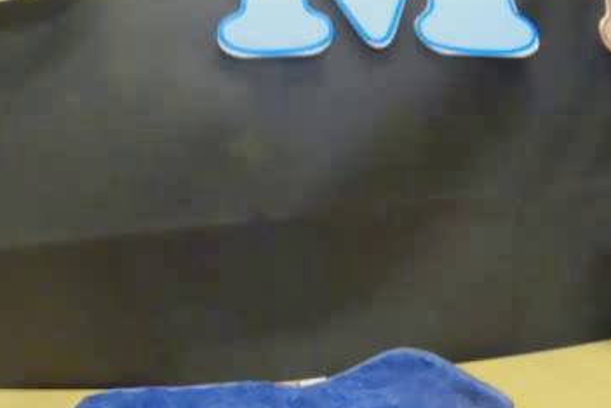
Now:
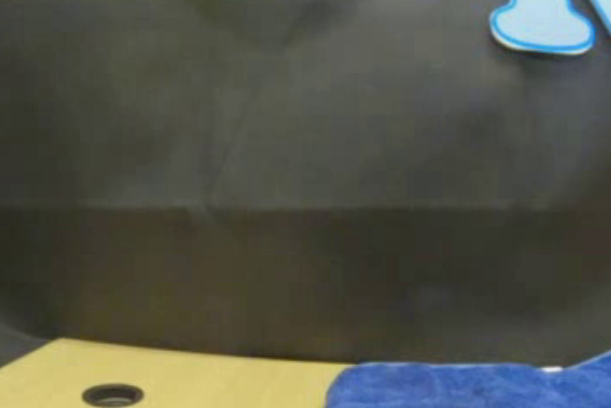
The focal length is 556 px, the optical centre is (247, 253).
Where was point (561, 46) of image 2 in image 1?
[295, 47]
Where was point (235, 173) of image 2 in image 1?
out of view
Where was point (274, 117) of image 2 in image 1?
[8, 155]
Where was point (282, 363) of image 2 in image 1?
[50, 393]
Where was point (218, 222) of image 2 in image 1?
out of view
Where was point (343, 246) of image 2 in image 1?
[87, 275]
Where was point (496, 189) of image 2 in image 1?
[234, 203]
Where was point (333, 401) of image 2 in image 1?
out of view
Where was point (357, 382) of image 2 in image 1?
out of view
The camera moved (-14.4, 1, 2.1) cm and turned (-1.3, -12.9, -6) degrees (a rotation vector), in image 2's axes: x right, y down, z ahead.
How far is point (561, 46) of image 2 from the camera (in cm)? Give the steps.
In image 1: (295, 47)
Lens distortion: too large to triangulate
Depth: about 51.4 cm
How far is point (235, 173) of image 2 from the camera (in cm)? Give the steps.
In image 1: out of view, so can't triangulate
Depth: about 59.7 cm
